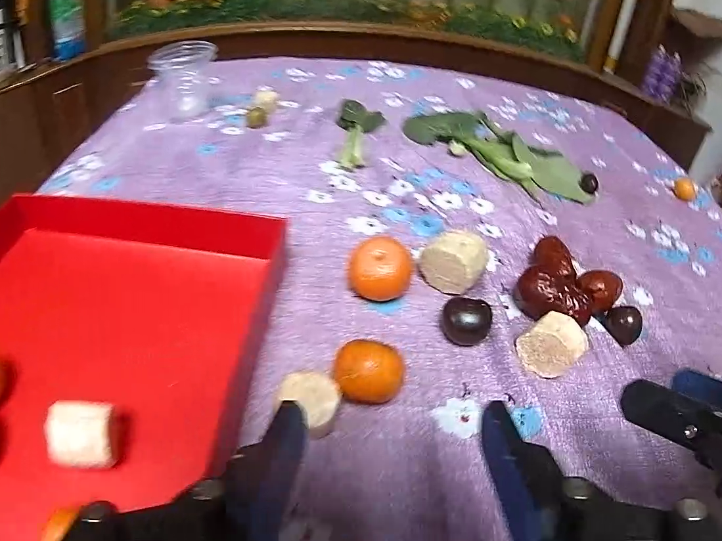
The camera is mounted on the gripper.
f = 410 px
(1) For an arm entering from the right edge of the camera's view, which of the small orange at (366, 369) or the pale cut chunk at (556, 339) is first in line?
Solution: The pale cut chunk.
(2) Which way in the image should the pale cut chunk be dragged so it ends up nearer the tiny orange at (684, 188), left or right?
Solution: Right.
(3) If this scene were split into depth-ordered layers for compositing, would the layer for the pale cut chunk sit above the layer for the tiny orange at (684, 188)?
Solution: Yes.
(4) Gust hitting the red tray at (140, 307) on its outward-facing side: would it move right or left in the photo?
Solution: Right.
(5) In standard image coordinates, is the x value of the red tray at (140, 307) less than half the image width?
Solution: Yes.
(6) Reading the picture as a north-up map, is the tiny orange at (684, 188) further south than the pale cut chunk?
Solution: No.
